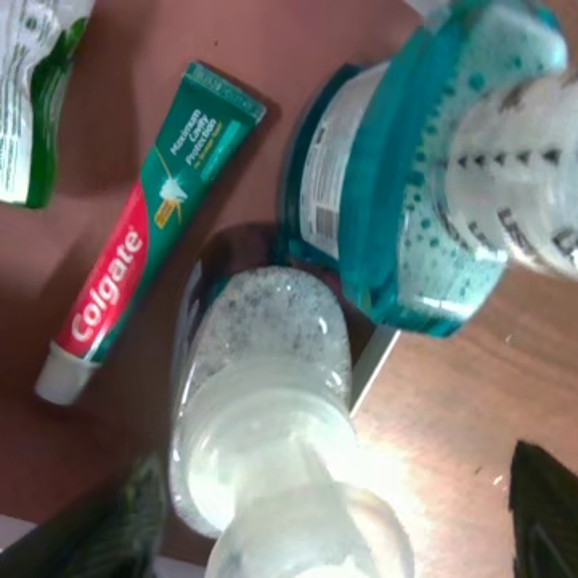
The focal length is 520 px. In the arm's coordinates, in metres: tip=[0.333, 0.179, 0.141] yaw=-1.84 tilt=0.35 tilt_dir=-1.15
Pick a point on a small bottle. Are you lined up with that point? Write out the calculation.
Small bottle: pixel (265, 318)
Where the gripper would land: (286, 417)
Gap right in the image ~ 0.001 m
Gap up in the image ~ 0.017 m
Image right, in the arm's axes = (cos(yaw), sin(yaw)) = (cos(-1.84), sin(-1.84)) = (-0.266, -0.964)
Image up, in the arm's axes = (-sin(yaw), cos(yaw)) = (0.964, -0.266)
Move = gap right * image right + gap up * image up = 0.001 * (-0.266, -0.964) + 0.017 * (0.964, -0.266) = (0.016, -0.005) m
New position = tip + move = (0.333, 0.179) + (0.016, -0.005) = (0.349, 0.174) m
Length of the move = sqrt(0.016**2 + (-0.005)**2) = 0.017 m
Lined up (within 0.02 m)? 0.017 < 0.02, so yes
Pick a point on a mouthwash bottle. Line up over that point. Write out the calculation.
Mouthwash bottle: pixel (365, 225)
Where the gripper would land: (286, 417)
Gap right in the image ~ 0.018 m
Gap up in the image ~ 0.044 m
Image right, in the arm's axes = (cos(yaw), sin(yaw)) = (cos(-1.84), sin(-1.84)) = (-0.266, -0.964)
Image up, in the arm's axes = (-sin(yaw), cos(yaw)) = (0.964, -0.266)
Move = gap right * image right + gap up * image up = 0.018 * (-0.266, -0.964) + 0.044 * (0.964, -0.266) = (0.038, -0.029) m
New position = tip + move = (0.333, 0.179) + (0.038, -0.029) = (0.371, 0.150) m
Length of the move = sqrt(0.038**2 + (-0.029)**2) = 0.048 m
Lined up to begin with (within 0.02 m)? 0.048 >= 0.02, so no
